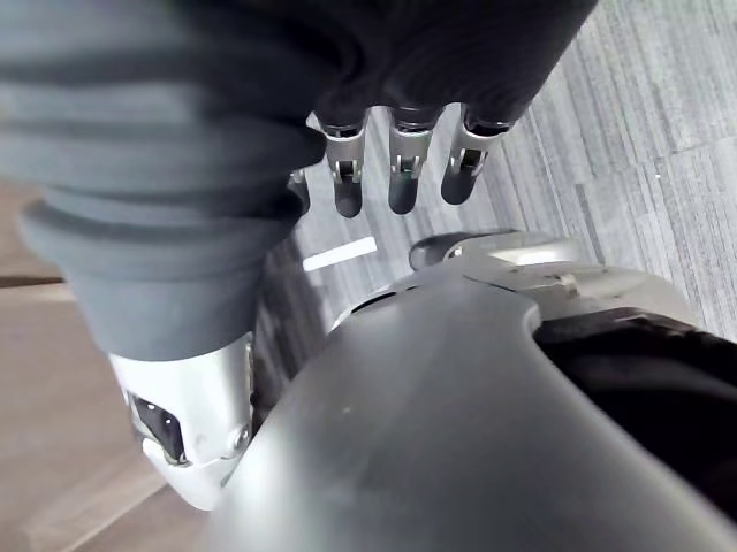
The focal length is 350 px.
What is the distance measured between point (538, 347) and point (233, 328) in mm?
77

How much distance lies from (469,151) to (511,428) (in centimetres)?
10.6

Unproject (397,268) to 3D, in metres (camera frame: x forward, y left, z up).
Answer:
(0.587, -0.064, 0.035)

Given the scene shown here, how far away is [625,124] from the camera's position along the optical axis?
507mm

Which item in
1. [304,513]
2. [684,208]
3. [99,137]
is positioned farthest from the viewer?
[684,208]

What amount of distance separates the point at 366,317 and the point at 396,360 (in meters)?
0.031

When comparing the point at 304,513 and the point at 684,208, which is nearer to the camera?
the point at 304,513

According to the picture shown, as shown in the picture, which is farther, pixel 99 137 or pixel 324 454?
pixel 324 454

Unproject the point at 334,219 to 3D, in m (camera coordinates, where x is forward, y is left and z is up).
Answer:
(0.605, 0.044, 0.122)

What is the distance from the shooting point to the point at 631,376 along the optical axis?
0.076 metres

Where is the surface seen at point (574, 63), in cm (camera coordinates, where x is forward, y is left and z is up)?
(51.4, -31.8, 33.6)

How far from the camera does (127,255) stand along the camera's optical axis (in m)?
0.057

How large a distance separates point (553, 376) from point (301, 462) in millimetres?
59

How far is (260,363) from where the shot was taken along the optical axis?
651mm

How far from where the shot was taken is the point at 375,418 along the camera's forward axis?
80 millimetres

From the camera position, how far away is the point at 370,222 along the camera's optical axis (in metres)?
0.591

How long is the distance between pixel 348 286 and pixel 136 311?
1.772 feet

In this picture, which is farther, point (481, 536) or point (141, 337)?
point (141, 337)

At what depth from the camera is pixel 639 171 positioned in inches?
20.00

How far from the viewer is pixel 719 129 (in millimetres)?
486

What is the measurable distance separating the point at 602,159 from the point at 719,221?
186 millimetres

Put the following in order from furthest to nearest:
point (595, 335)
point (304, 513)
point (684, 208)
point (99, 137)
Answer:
point (684, 208), point (595, 335), point (304, 513), point (99, 137)

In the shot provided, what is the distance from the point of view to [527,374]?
0.076m
